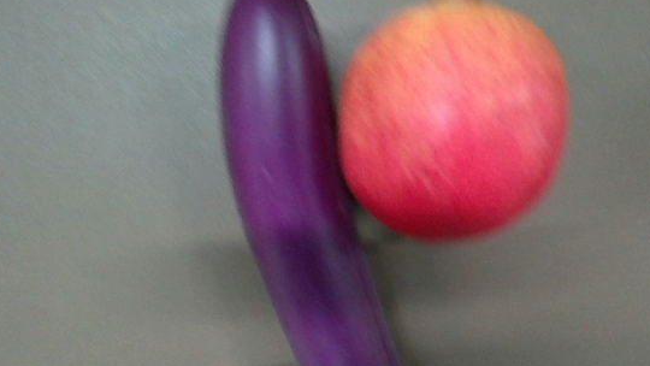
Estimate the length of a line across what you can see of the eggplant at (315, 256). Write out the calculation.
Real span ≈ 3.8 cm
Endpoints: (260, 271), (360, 244)
Span in pixels = √((360 - 260)² + (271 - 244)²) = 104 px
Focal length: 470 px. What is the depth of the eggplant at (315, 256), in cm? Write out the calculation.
Depth = focal length × real span / span in pixels = 470 × 3.8 / 104 = 17.2 cm
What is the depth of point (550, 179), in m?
0.148
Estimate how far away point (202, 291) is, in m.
0.190
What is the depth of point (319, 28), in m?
0.181
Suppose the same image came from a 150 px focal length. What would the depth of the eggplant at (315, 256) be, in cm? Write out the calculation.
Depth = focal length × real span / span in pixels = 150 × 3.8 / 104 = 5.5 cm
